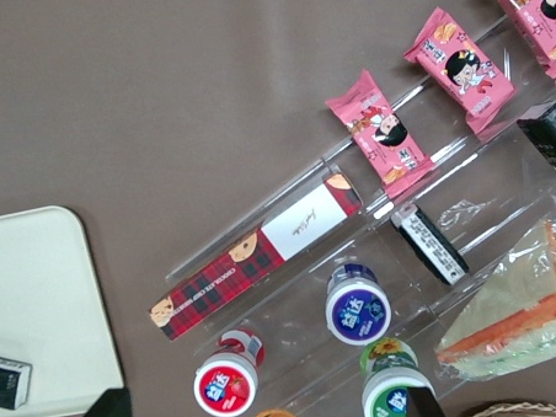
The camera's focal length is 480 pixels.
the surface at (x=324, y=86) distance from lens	0.542 m
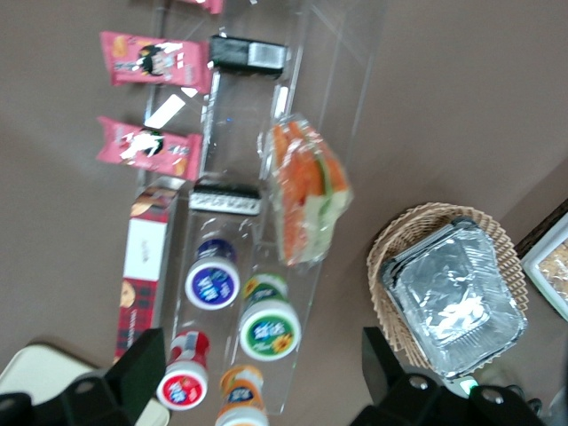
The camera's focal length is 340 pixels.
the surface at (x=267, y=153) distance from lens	0.494 m
